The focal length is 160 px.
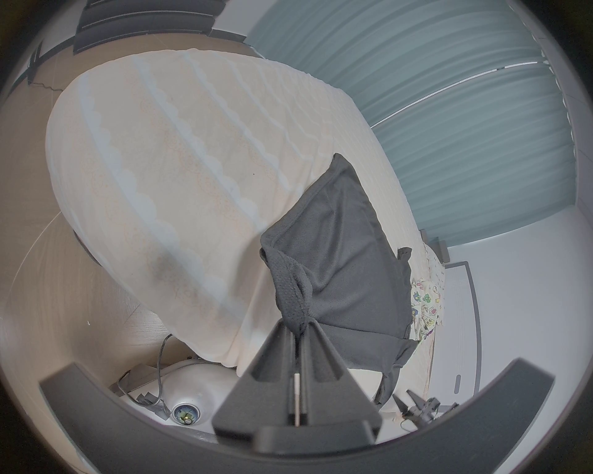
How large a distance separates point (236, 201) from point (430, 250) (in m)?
1.879

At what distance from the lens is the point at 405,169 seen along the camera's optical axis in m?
1.327

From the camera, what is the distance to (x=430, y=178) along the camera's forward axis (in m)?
1.253

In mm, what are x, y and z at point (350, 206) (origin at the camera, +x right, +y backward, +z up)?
(110, -306, 61)

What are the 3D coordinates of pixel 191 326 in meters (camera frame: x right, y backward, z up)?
(-0.089, -0.112, -0.076)

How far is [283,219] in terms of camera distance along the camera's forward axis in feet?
0.591

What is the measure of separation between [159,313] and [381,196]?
0.664m

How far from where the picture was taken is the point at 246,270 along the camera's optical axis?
5.70 inches

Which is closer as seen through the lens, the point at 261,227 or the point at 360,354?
the point at 261,227

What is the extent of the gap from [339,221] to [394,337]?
361 millimetres

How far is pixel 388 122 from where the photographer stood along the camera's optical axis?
1120mm

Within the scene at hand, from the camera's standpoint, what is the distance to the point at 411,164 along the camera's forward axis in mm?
1266

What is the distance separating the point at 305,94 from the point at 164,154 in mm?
428

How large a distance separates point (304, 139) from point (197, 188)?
22.8 centimetres

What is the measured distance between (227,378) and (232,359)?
0.211 m

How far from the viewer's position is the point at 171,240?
10.6 cm

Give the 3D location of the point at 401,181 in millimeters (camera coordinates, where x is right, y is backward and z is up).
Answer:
(1106, -1429, 580)

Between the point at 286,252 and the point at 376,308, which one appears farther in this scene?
the point at 376,308

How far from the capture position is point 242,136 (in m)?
0.178

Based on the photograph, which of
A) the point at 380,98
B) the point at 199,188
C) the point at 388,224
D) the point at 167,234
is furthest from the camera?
the point at 380,98

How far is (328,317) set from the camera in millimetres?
198

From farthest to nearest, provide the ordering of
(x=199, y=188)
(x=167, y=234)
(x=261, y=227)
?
1. (x=261, y=227)
2. (x=199, y=188)
3. (x=167, y=234)

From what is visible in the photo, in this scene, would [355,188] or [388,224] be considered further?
[388,224]
